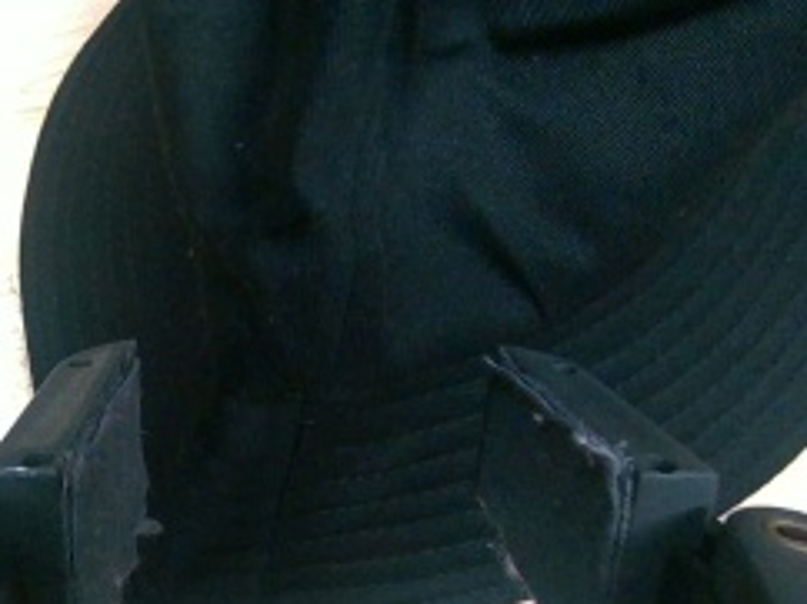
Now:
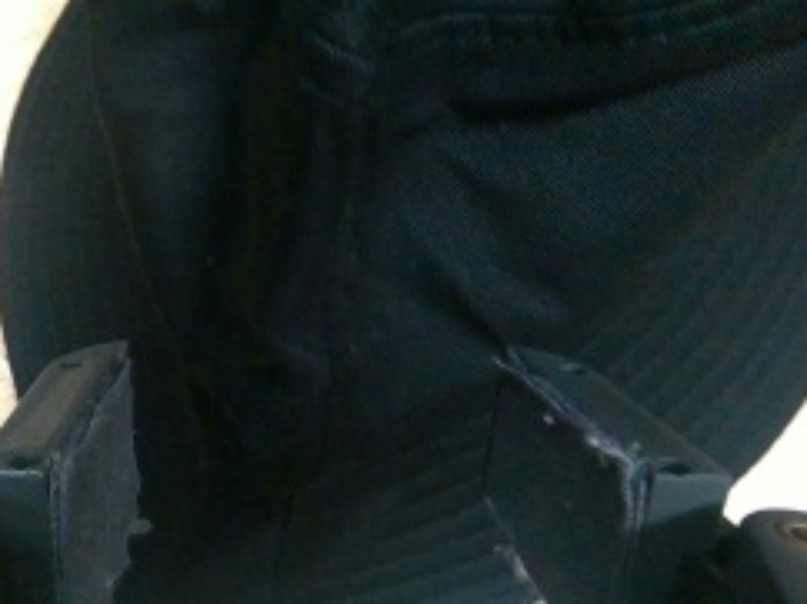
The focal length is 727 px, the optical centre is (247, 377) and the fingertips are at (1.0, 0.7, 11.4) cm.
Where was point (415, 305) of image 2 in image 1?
[441, 235]
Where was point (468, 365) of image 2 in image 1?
[493, 308]
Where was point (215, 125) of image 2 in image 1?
[254, 26]
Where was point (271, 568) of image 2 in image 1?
[273, 516]
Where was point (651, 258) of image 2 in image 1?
[687, 205]
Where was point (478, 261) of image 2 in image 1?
[508, 197]
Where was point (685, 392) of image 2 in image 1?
[726, 369]
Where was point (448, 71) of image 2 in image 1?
out of view
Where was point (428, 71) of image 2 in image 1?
out of view
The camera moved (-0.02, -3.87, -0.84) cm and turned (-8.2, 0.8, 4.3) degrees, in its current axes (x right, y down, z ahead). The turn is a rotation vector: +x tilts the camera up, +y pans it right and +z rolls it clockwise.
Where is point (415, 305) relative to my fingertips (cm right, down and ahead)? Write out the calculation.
In image 1: (441, 235)
Lens distortion: small
Corrected for the turn = (441, 235) rotated by (8.2, -0.8, -4.3) degrees = (422, 109)
Shift in y = 109 - 305 = -196 px
Pixels from centre = 109 - 377 = -268 px
Depth = (focal length × move down - pixels from centre × move ahead) / shift = (727 × (-3.87) - (-268) × (-0.84)) / (-196) = (-2813.49 - 225.12) / (-196) = -3038.61 / (-196) = 15.5 cm
Right of the camera = (x - centre x) × depth / focal length = (415 - 247) × 15.5 / 727 = 3.6 cm
Down from the camera = (y - centre y) × depth / focal length = (305 - 377) × 15.5 / 727 = -1.5 cm
From the fingertips = (right, down, depth) - fingertips = (3.6, -1.5, 15.5) - (1.0, 0.7, 11.4) = (2.6, -2.2, 4.1) cm
Between the fingers? no
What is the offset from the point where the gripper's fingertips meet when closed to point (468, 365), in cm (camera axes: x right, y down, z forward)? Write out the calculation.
In image 1: (493, 308)
Lens distortion: small
Corrected for the turn = (493, 308) rotated by (8.2, -0.8, -4.3) degrees = (478, 183)
Shift in y = 183 - 365 = -182 px
Pixels from centre = 183 - 377 = -194 px
Depth = (focal length × move down - pixels from centre × move ahead) / shift = (727 × (-3.87) - (-194) × (-0.84)) / (-182) = (-2813.49 - 162.96) / (-182) = -2976.45 / (-182) = 16.4 cm
Right of the camera = (x - centre x) × depth / focal length = (468 - 247) × 16.4 / 727 = 5.0 cm
Down from the camera = (y - centre y) × depth / focal length = (365 - 377) × 16.4 / 727 = -0.3 cm
From the fingertips = (right, down, depth) - fingertips = (5.0, -0.3, 16.4) - (1.0, 0.7, 11.4) = (4.0, -1.0, 5.0) cm
Between the fingers? no
